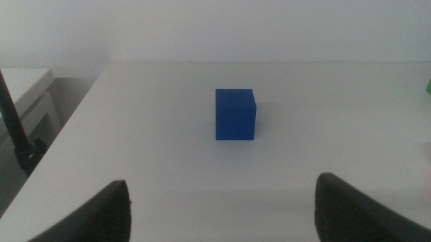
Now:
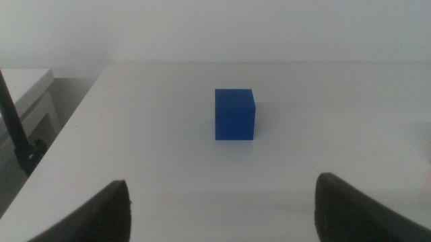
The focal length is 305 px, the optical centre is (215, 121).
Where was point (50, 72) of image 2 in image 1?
[50, 71]
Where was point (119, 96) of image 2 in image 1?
[119, 96]
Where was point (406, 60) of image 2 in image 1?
[407, 60]
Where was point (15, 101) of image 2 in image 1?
[15, 101]
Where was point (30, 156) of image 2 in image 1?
[30, 156]
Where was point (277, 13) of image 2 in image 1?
[277, 13]
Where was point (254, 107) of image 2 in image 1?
[254, 107]
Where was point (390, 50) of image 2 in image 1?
[391, 50]
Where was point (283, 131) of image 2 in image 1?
[284, 131]
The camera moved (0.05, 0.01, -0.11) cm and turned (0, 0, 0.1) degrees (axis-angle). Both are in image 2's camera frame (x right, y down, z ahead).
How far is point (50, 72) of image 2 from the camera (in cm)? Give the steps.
Match in image 1: (50, 71)
Lens distortion: small
Without the rotation = (50, 71) rotated by (0, 0, -0.1) degrees = (50, 71)
Parallax in y = 71 − 72 = -1 px, too small to triangulate
Estimated depth ≈ 59.4 cm
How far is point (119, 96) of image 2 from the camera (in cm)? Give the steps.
Match in image 1: (119, 96)
Lens distortion: small
Without the rotation = (119, 96) rotated by (0, 0, -0.1) degrees = (119, 96)
Parallax in x = 119 − 119 = 0 px, too small to triangulate
Estimated depth ≈ 50.4 cm
